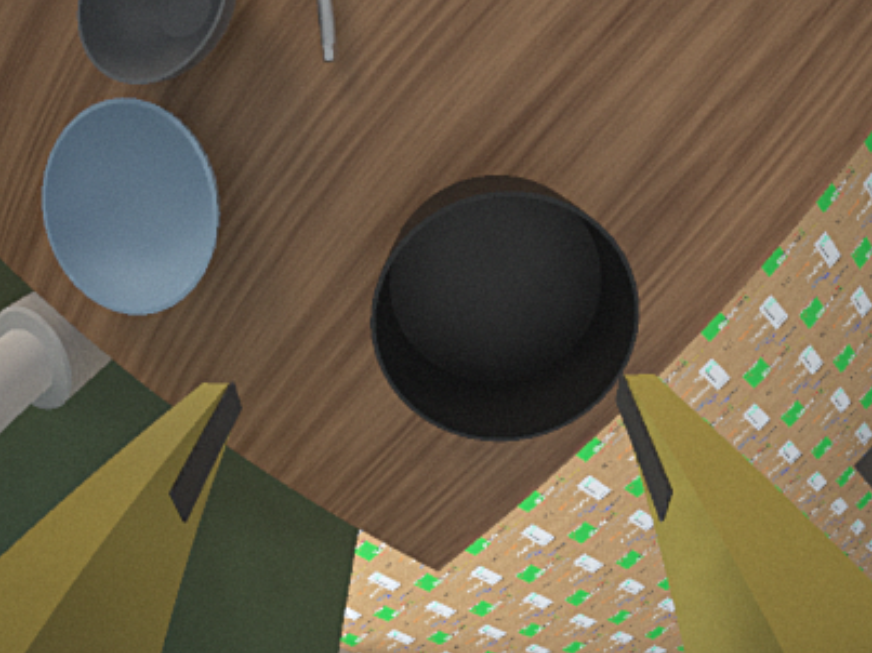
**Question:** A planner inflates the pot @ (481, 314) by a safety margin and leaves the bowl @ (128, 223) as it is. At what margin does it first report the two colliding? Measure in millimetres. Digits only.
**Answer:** 99

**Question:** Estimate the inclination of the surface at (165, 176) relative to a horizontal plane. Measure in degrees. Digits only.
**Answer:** 0

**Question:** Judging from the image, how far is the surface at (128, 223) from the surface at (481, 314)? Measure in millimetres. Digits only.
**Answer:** 243

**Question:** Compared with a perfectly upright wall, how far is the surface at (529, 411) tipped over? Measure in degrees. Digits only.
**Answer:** 1

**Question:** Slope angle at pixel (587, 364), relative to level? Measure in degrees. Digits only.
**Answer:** 89

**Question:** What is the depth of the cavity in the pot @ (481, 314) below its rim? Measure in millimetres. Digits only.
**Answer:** 65

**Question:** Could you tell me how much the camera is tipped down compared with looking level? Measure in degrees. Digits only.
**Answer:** 67

